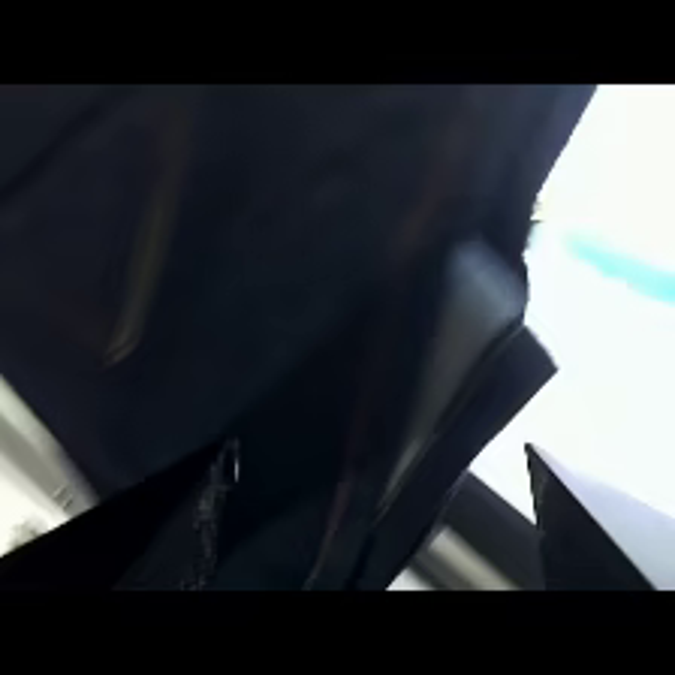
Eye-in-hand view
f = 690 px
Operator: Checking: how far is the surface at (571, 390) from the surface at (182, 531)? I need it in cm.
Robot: approx. 14.4 centimetres
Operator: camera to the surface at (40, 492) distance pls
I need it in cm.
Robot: approx. 35.8 centimetres
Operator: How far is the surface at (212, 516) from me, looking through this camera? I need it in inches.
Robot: approx. 6.0 inches
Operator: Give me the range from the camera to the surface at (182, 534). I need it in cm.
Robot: approx. 13.3 centimetres
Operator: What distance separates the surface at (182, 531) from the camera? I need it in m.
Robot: approx. 0.133 metres
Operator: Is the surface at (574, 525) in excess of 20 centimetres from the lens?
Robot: nope
